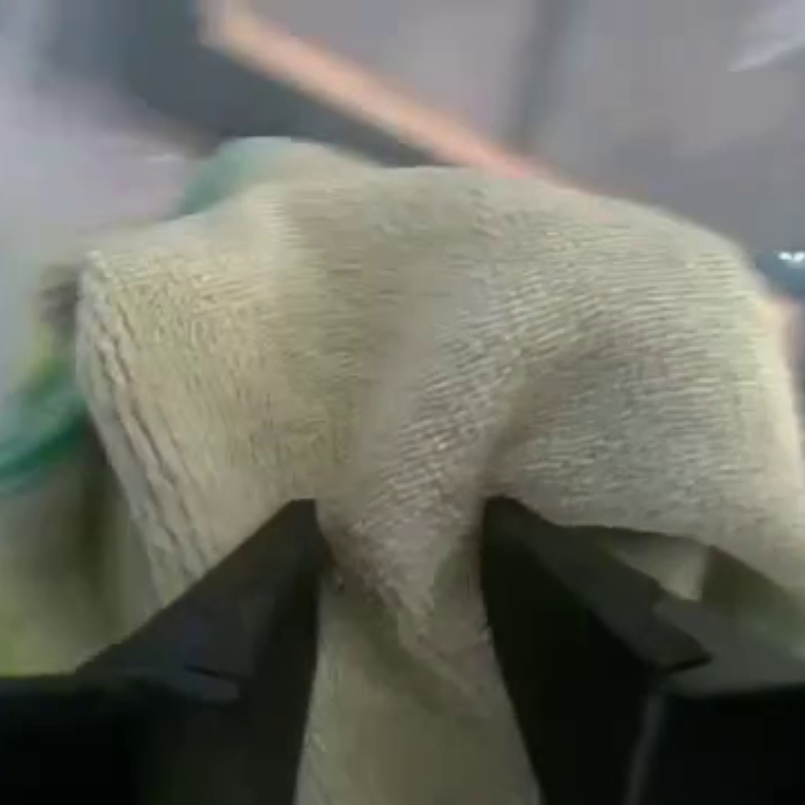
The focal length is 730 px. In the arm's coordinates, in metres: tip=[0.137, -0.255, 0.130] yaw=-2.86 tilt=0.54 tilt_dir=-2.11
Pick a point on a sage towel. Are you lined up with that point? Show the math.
Sage towel: pixel (506, 383)
Going straight down, the gripper lands at: (405, 528)
Error right in the picture: about 0.010 m
Error up in the picture: about 0.021 m
Picture right, in the arm's axes = (cos(yaw), sin(yaw)) = (cos(-2.86), sin(-2.86)) = (-0.961, -0.278)
Picture up, in the arm's axes = (-sin(yaw), cos(yaw)) = (0.278, -0.961)
Move = error right * picture right + error up * picture up = 0.010 * (-0.961, -0.278) + 0.021 * (0.278, -0.961) = (-0.004, -0.023) m
Goal = tip + move = (0.137, -0.255) + (-0.004, -0.023) = (0.133, -0.278) m
Length of the move = sqrt((-0.004)^2 + (-0.023)^2) = 0.023 m
Lined up (within 0.02 m)? 0.023 >= 0.02, so no
